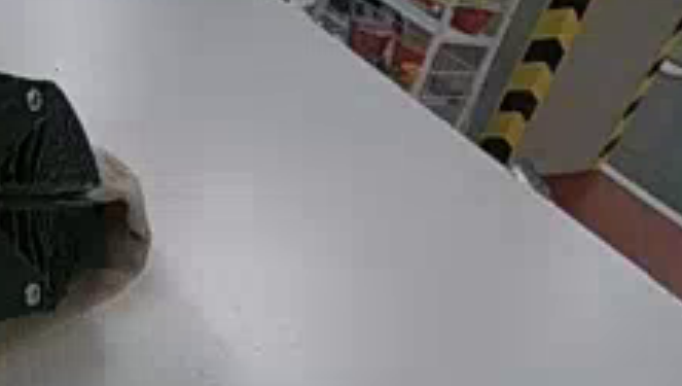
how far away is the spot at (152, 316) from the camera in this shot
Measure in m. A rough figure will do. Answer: 0.2 m.
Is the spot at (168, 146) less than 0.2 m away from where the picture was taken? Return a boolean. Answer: False
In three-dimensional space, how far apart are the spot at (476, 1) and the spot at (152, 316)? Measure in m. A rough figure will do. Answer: 1.6 m.
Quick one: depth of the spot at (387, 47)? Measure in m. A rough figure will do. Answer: 1.8 m.
